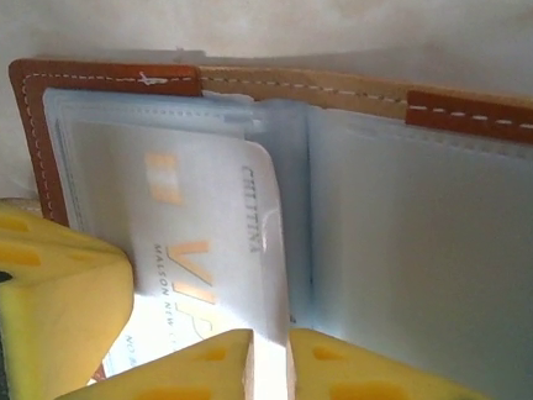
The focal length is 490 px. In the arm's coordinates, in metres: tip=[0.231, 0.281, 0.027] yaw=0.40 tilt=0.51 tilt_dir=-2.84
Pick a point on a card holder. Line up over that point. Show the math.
Card holder: pixel (527, 120)
Going straight down, the gripper lands at: (289, 326)
Offset right in the picture ≈ 0.035 m
Offset up in the picture ≈ 0.048 m
Picture right, in the arm's axes = (cos(yaw), sin(yaw)) = (cos(0.40), sin(0.40)) = (0.921, 0.389)
Picture up, in the arm's axes = (-sin(yaw), cos(yaw)) = (-0.389, 0.921)
Move = offset right × picture right + offset up × picture up = 0.035 × (0.921, 0.389) + 0.048 × (-0.389, 0.921) = (0.014, 0.058) m
Goal = tip + move = (0.231, 0.281) + (0.014, 0.058) = (0.245, 0.339) m
Length of the move = √(0.014² + 0.058²) = 0.060 m
Lined up before the move (within 0.02 m)? 0.060 ≥ 0.02, so no
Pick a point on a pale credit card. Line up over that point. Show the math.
Pale credit card: pixel (200, 237)
Going straight down, the gripper lands at: (289, 326)
Offset right in the picture ≈ -0.021 m
Offset up in the picture ≈ 0.015 m
Picture right, in the arm's axes = (cos(yaw), sin(yaw)) = (cos(0.40), sin(0.40)) = (0.921, 0.389)
Picture up, in the arm's axes = (-sin(yaw), cos(yaw)) = (-0.389, 0.921)
Move = offset right × picture right + offset up × picture up = -0.021 × (0.921, 0.389) + 0.015 × (-0.389, 0.921) = (-0.025, 0.006) m
Goal = tip + move = (0.231, 0.281) + (-0.025, 0.006) = (0.206, 0.287) m
Length of the move = √((-0.025)² + 0.006²) = 0.026 m
Lined up before the move (within 0.02 m)? 0.026 ≥ 0.02, so no
